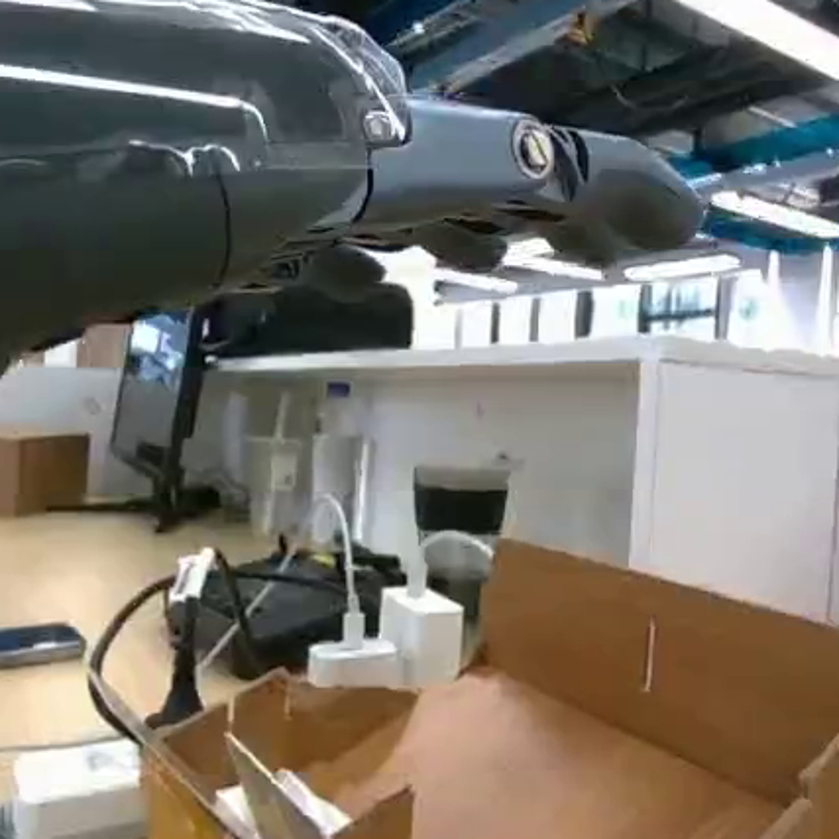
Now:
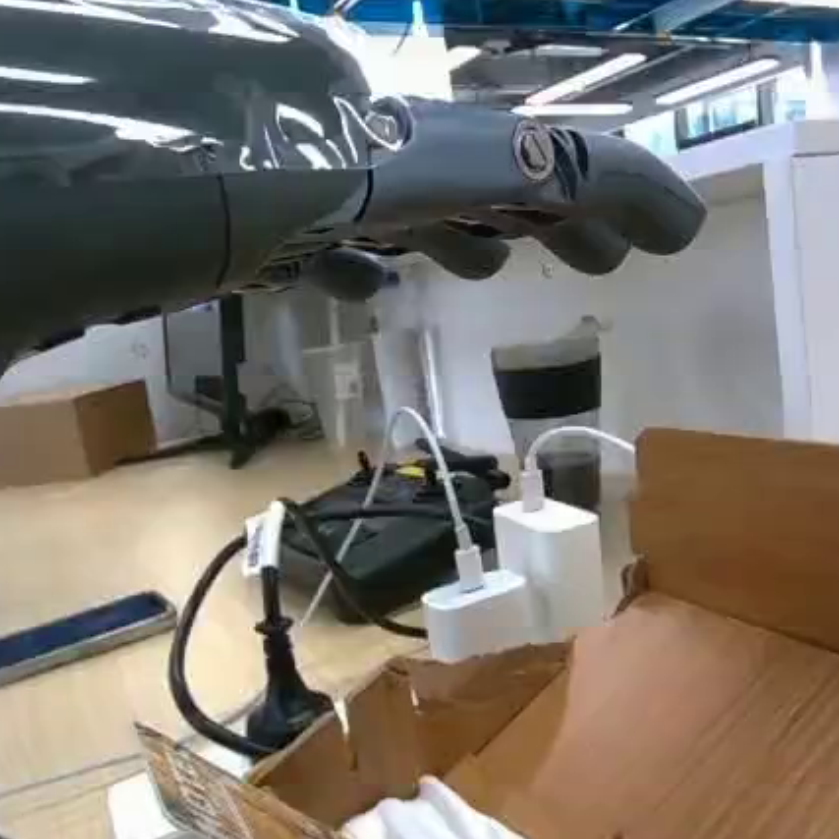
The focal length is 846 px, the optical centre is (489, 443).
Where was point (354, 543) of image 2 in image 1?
[263, 604]
